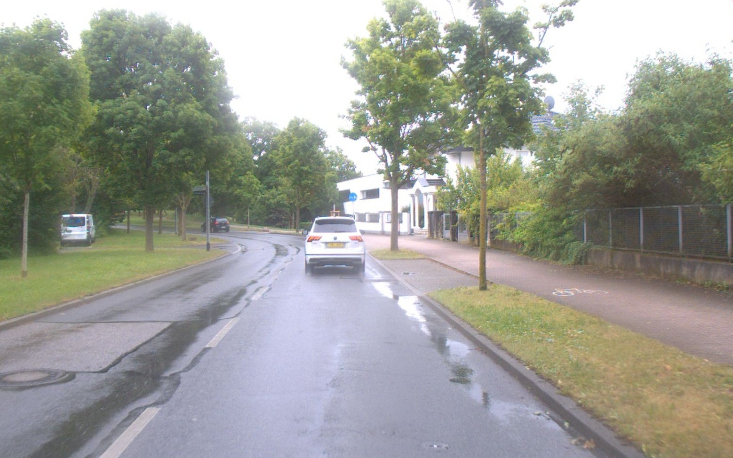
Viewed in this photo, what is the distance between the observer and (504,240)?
31965mm

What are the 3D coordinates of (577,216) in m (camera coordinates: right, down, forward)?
(5.85, -0.34, 21.28)

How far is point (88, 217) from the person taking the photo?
4963 cm

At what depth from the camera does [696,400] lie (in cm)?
618

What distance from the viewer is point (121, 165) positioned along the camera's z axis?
32.8 meters

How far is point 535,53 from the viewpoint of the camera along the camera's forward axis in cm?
1434

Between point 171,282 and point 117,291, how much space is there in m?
3.79

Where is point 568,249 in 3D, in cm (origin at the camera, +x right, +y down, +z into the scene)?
(614, 59, 2331)

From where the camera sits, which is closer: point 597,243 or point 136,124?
point 597,243

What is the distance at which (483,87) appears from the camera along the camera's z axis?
1466 cm

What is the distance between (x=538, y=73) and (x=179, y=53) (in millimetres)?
21274

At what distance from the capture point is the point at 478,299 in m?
13.9

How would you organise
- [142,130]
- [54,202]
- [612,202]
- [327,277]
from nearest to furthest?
[612,202] → [327,277] → [142,130] → [54,202]

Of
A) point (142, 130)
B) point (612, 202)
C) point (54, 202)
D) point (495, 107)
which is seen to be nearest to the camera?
point (495, 107)

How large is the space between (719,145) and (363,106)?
19.5 m

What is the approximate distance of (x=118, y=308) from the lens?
551 inches

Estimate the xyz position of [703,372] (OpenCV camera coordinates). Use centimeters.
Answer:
(324, 132, 743)

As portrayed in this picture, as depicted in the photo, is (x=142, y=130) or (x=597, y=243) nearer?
(x=597, y=243)

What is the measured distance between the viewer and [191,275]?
24.1 meters

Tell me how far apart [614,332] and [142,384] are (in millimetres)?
5973

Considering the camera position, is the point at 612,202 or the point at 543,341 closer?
the point at 543,341

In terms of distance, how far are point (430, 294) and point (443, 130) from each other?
15.4 metres

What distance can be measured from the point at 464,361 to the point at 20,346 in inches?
221
